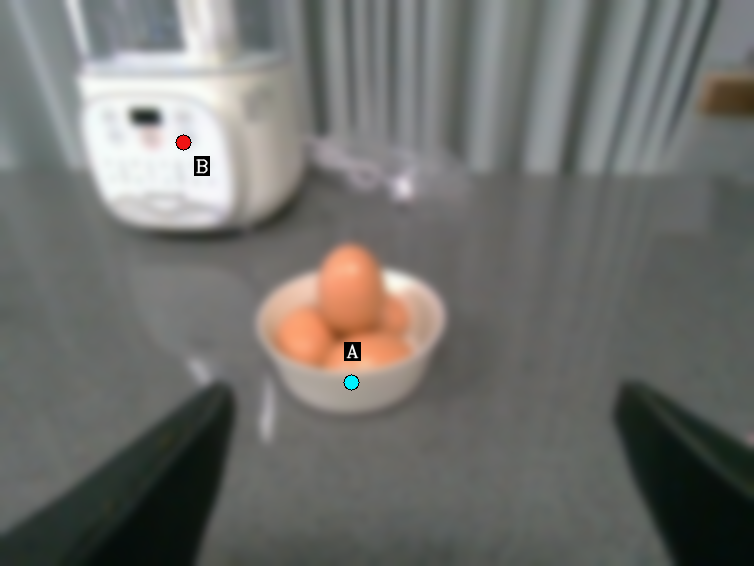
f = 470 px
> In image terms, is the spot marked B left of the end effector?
yes
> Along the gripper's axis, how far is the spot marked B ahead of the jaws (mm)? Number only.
376
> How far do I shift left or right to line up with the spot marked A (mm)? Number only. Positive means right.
-23
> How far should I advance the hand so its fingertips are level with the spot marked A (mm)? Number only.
125
